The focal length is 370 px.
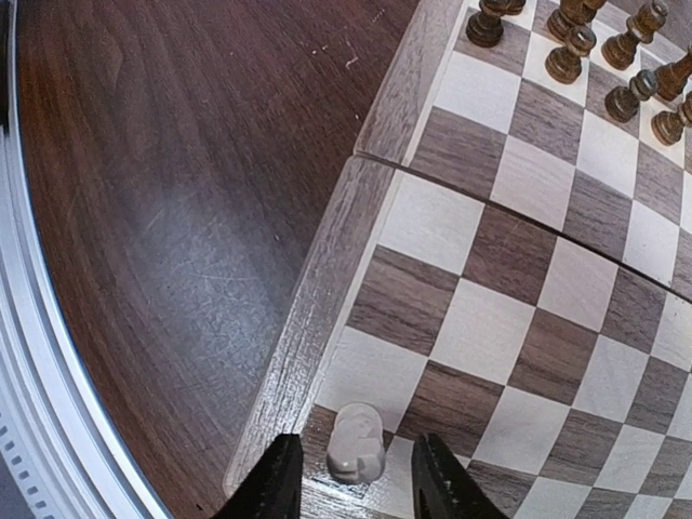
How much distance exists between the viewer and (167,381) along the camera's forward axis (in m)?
0.15

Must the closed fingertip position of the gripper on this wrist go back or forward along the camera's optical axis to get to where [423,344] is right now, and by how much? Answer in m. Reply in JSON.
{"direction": "forward", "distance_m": 0.028}

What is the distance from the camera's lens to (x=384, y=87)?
131mm

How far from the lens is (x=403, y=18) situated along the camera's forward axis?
0.530 ft

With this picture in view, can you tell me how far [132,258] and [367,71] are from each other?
0.473 feet

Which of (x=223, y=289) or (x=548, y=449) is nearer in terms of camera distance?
(x=548, y=449)

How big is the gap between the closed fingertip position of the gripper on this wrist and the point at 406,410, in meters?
0.03

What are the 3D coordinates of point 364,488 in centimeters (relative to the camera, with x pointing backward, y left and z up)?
(-11.6, -0.5, -8.5)

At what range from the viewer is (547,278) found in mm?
119

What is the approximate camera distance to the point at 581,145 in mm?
123

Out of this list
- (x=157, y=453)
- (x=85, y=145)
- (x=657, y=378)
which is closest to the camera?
(x=657, y=378)

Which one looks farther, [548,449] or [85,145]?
[85,145]

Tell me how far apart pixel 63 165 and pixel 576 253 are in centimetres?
26.5

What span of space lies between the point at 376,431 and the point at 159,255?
4.94 inches

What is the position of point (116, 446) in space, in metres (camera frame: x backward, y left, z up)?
(-0.148, 0.123, -0.100)

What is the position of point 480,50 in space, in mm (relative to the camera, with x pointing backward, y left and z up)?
(-130, -54, 86)

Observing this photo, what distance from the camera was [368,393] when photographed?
0.392 feet

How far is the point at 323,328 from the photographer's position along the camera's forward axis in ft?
0.40

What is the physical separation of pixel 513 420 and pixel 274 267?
0.367 feet

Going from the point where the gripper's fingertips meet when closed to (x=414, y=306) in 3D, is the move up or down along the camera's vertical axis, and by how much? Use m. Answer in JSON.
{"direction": "up", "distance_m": 0.038}

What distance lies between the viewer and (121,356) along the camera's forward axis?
152 mm

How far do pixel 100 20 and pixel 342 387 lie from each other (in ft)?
0.93

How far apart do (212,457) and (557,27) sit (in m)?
0.25

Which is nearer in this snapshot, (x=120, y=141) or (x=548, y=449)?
(x=548, y=449)

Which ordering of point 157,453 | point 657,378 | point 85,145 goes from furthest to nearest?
point 85,145, point 157,453, point 657,378

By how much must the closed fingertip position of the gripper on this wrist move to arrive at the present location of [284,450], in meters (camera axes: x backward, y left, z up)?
(0.010, 0.018, 0.006)

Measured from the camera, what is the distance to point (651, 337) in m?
0.11
